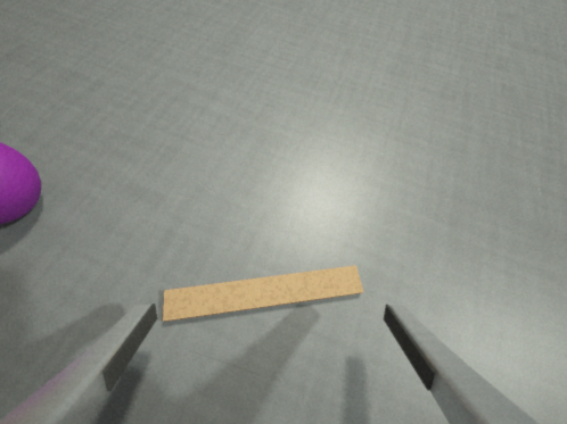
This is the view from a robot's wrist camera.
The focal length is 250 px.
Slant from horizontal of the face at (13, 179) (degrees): 76
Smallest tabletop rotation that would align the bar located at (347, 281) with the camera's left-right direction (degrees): 9
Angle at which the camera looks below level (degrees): 63
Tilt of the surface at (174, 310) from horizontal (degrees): 0
